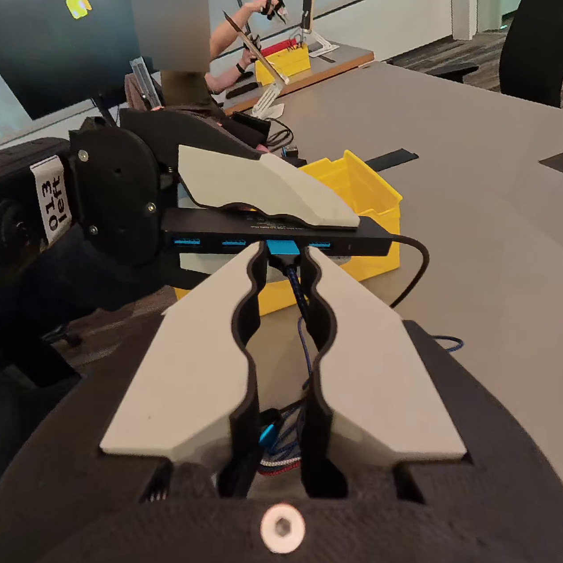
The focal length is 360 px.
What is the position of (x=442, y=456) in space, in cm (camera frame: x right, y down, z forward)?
(2.9, 3.1, 6.3)

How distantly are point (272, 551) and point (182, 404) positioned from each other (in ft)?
0.105

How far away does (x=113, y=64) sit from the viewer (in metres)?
3.195

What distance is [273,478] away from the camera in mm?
307

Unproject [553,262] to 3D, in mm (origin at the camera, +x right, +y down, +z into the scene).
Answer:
(301, -21, 395)

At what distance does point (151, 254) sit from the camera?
0.196 metres

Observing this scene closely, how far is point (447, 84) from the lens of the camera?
41.19 inches

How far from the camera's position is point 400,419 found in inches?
2.71

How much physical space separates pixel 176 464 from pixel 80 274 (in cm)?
33.2

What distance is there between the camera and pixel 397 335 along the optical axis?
0.089 m

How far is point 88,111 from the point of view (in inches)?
157.80

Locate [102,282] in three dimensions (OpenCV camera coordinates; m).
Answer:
(-0.171, 0.001, 0.342)

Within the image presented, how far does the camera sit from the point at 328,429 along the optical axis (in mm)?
70

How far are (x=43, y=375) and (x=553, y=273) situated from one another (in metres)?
0.705

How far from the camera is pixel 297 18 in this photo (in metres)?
4.294
